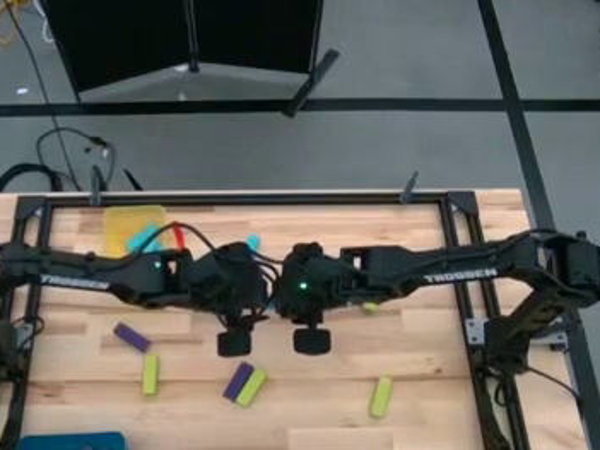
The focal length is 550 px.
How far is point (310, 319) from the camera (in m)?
0.91
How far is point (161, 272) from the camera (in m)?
0.77
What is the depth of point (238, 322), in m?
0.89
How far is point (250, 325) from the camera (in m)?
0.89
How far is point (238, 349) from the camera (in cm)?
86.2
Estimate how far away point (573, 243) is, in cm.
69.6
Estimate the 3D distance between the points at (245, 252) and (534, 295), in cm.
44.0
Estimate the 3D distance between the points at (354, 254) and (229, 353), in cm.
25.2
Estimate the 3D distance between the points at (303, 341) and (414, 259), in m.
0.24
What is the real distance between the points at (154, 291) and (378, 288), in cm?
31.1
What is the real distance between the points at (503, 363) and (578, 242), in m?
0.29
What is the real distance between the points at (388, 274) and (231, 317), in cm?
26.9
